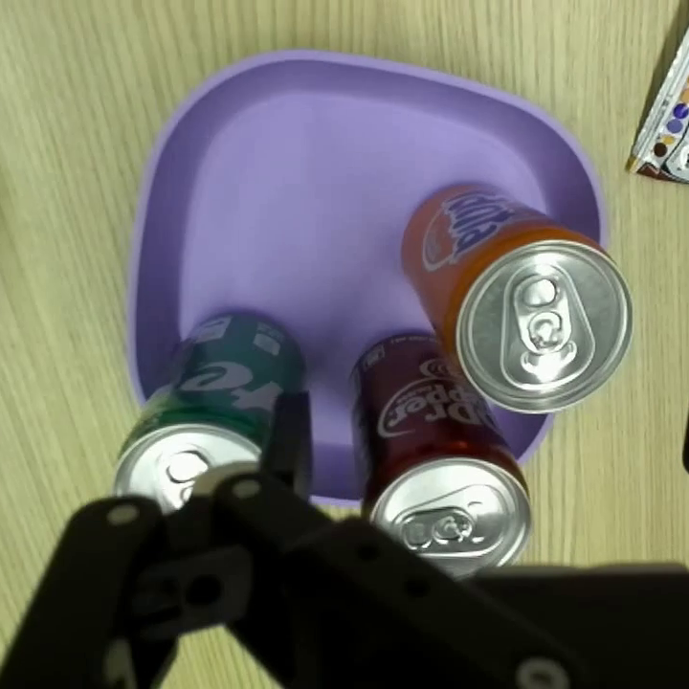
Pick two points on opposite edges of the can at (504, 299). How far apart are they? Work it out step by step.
Actual size ≈ 5.0 cm
Opposite edges: (447, 351), (579, 233)
Apparent size = √((579 − 447)² + (351 − 233)²) = 177 px
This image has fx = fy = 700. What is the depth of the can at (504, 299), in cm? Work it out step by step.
Distance from the camera = focal length × actual size ÷ apparent size = 700 × 5.0 ÷ 177 = 19.8 cm
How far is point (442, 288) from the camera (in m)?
0.22
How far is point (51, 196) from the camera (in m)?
0.29
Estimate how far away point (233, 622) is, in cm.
11.8
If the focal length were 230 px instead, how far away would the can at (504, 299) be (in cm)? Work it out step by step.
Distance from the camera = focal length × actual size ÷ apparent size = 230 × 5.0 ÷ 177 = 6.5 cm
